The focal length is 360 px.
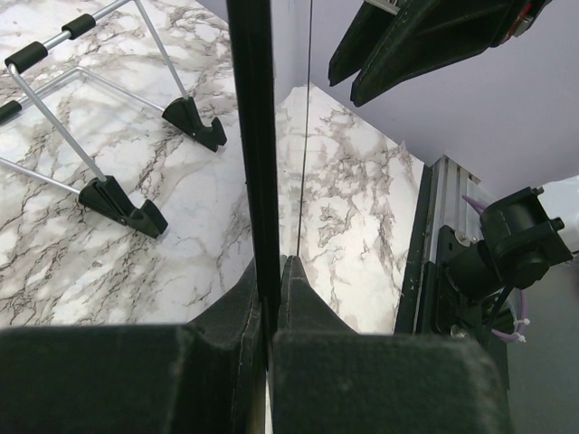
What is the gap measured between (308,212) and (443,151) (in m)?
0.398

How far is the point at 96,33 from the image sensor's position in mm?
446

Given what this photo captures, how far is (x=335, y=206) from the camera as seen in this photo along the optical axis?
46.1cm

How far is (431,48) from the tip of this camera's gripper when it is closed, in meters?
0.127

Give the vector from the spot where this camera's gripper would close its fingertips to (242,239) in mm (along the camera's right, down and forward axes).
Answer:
(-45, 0, 214)

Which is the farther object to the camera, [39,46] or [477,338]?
[477,338]

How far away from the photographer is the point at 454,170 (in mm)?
688

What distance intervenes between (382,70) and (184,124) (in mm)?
292

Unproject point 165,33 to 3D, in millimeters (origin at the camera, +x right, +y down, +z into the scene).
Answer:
(-186, -275, 515)

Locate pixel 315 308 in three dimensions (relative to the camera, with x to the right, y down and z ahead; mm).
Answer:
(6, 22, 89)

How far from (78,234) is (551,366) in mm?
581

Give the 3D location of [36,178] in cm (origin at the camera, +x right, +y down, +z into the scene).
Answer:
(-21.9, -3.7, 30.0)

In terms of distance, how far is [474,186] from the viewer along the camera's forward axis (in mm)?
686

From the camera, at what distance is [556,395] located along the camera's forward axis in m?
0.438

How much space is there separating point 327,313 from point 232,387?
0.039 metres

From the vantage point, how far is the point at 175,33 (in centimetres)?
52.9

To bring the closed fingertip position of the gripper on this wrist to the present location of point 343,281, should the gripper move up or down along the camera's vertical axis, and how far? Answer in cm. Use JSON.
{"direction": "down", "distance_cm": 4.8}

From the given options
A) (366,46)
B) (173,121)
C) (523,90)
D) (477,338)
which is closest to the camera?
(366,46)

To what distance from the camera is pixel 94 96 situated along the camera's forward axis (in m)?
0.383

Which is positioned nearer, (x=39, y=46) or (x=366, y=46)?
(x=366, y=46)

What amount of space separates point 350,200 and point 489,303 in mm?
226

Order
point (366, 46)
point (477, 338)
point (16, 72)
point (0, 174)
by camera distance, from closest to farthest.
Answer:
point (366, 46)
point (16, 72)
point (0, 174)
point (477, 338)

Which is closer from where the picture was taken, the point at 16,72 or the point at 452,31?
the point at 452,31

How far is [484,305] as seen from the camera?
459 millimetres

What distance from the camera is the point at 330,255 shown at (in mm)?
406

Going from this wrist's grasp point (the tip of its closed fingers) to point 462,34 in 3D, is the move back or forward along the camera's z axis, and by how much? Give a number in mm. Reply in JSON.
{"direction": "forward", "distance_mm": 22}

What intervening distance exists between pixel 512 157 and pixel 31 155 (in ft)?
2.361
